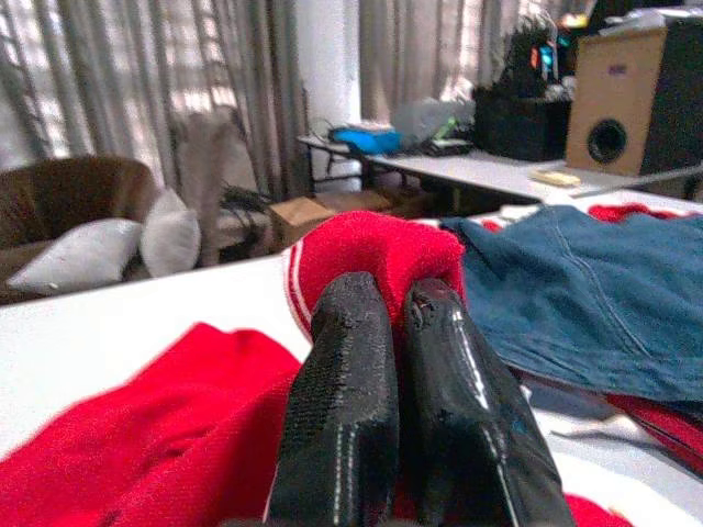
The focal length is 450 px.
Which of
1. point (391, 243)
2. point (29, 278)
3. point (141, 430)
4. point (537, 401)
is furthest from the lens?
point (29, 278)

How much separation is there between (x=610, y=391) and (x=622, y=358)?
0.105 feet

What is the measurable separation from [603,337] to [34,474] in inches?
15.51

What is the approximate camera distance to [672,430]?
0.299m

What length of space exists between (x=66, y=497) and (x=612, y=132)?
1260 millimetres

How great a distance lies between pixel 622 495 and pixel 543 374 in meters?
0.087

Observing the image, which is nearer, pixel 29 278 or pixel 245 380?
pixel 245 380

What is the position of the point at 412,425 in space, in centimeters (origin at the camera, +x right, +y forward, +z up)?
(0.8, 6.3, -2.2)

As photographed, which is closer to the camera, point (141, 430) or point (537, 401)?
point (141, 430)

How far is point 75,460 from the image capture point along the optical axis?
10.16 inches

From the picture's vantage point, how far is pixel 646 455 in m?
0.308

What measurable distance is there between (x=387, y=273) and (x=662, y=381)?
31.2 centimetres

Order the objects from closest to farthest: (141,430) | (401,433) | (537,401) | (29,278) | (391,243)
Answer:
(401,433) < (391,243) < (141,430) < (537,401) < (29,278)

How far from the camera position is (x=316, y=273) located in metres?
0.107

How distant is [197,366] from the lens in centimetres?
38.7

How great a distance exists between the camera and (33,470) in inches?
10.18

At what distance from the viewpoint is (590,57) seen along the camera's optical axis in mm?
1118

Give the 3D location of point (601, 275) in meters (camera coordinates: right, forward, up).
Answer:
(0.213, 0.390, -0.008)

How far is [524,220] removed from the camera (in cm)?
58.5

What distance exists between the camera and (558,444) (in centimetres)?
32.1

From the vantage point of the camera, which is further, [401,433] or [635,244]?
[635,244]

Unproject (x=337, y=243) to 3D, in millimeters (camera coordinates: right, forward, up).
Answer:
(-4, 107, 5)

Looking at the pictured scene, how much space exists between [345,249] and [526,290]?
14.31 inches
